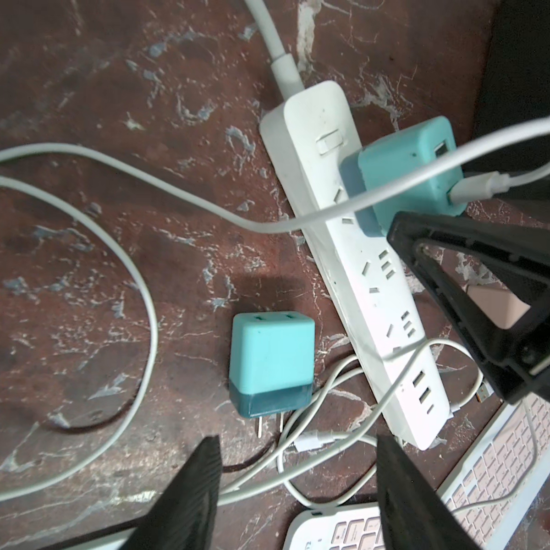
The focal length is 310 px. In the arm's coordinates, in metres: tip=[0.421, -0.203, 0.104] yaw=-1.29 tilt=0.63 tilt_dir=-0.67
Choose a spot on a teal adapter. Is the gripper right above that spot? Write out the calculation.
Teal adapter: at (274, 337)
Spot straight below the gripper: (224, 366)
Offset right in the image: about 0.021 m
Offset up in the image: about 0.015 m
Image right, in the arm's axes = (cos(yaw), sin(yaw)) = (cos(-1.29), sin(-1.29)) = (0.277, -0.961)
Image up, in the arm's axes = (-sin(yaw), cos(yaw)) = (0.961, 0.277)
Move = offset right * image right + offset up * image up = 0.021 * (0.277, -0.961) + 0.015 * (0.961, 0.277) = (0.020, -0.016) m
Target = tip + move = (0.421, -0.203) + (0.020, -0.016) = (0.441, -0.219) m
Distance to move = sqrt(0.020^2 + (-0.016)^2) = 0.026 m
Lined up (within 0.02 m)? 0.026 >= 0.02, so no
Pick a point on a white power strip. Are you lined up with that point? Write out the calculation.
White power strip: at (308, 130)
Spot straight below the gripper: (224, 366)
Offset right in the image: about 0.038 m
Offset up in the image: about 0.108 m
Image right, in the arm's axes = (cos(yaw), sin(yaw)) = (cos(-1.29), sin(-1.29)) = (0.277, -0.961)
Image up, in the arm's axes = (-sin(yaw), cos(yaw)) = (0.961, 0.277)
Move = offset right * image right + offset up * image up = 0.038 * (0.277, -0.961) + 0.108 * (0.961, 0.277) = (0.114, -0.007) m
Target = tip + move = (0.421, -0.203) + (0.114, -0.007) = (0.535, -0.210) m
Distance to move = sqrt(0.114^2 + (-0.007)^2) = 0.114 m
Lined up (within 0.02 m)? 0.114 >= 0.02, so no
